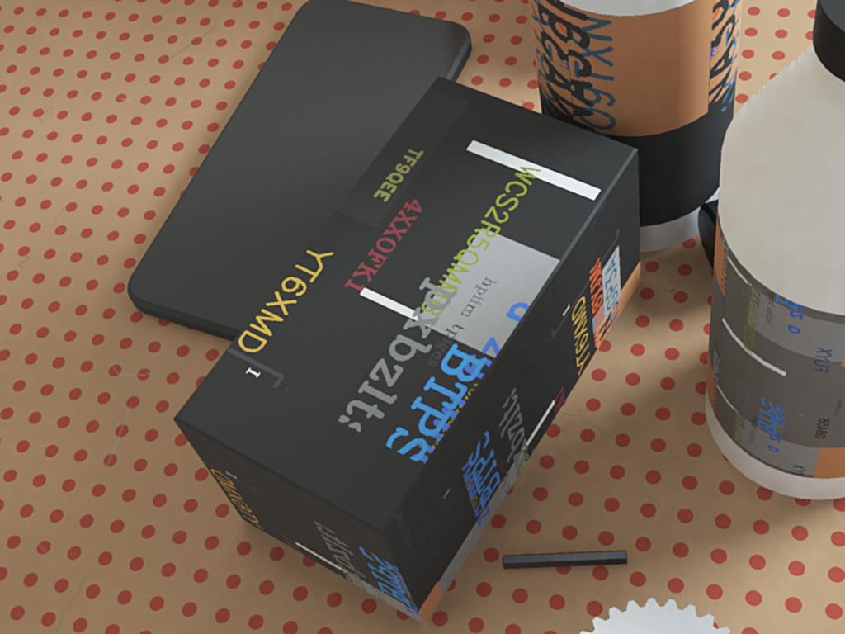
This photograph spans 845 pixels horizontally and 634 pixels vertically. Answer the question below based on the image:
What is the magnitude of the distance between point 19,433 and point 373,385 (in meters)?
0.16

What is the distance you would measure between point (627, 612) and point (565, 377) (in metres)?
0.08

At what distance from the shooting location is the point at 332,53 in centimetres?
49.6

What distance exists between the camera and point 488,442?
35.7 cm

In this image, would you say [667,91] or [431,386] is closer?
[431,386]

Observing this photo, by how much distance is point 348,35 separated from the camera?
0.50 m

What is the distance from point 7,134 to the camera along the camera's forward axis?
512 millimetres

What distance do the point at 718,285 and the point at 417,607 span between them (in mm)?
125

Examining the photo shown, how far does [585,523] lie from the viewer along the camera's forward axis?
38.4cm

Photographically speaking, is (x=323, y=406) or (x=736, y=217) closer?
(x=736, y=217)

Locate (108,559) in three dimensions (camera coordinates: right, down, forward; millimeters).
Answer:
(-100, 77, 403)

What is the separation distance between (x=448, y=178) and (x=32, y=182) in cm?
20.3

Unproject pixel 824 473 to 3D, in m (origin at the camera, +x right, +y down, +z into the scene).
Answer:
(0.115, 0.045, 0.361)

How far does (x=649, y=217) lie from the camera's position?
0.42 meters

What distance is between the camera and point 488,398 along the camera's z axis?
1.125ft

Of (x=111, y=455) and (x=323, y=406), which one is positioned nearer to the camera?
(x=323, y=406)

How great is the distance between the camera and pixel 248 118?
0.48 m
